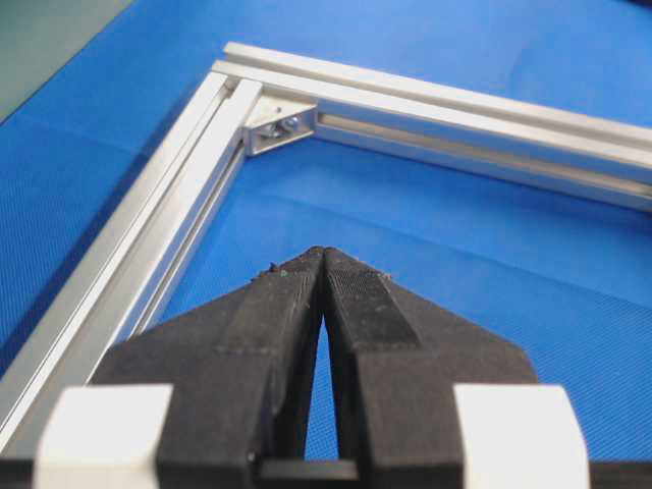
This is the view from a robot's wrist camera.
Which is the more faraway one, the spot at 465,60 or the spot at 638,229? spot at 465,60
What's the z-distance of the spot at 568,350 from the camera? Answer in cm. 27.3
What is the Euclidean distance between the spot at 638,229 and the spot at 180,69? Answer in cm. 27.4
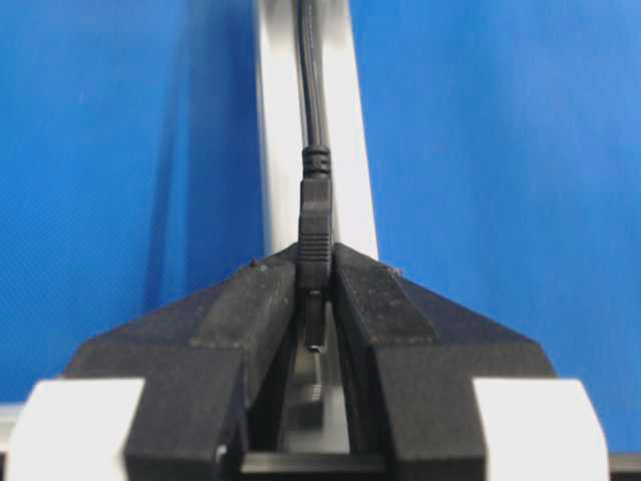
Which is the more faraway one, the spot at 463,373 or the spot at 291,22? spot at 291,22
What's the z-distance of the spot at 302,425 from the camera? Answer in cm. 15.8
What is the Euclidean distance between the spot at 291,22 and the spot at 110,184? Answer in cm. 7.5
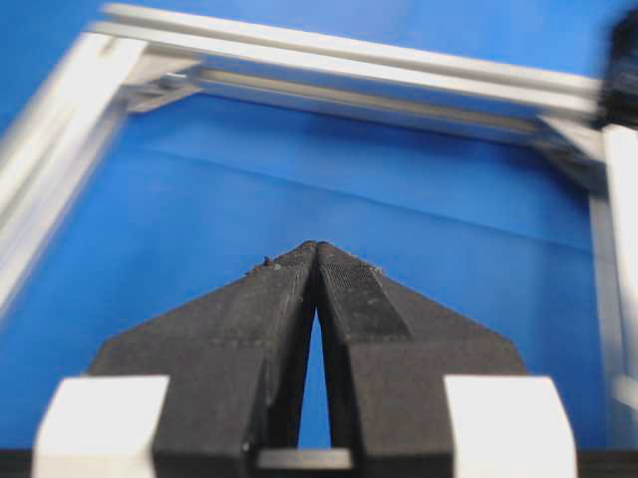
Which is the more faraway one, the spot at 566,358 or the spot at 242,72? spot at 242,72
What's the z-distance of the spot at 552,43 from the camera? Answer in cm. 40.9
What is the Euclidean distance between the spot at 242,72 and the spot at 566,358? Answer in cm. 21.9
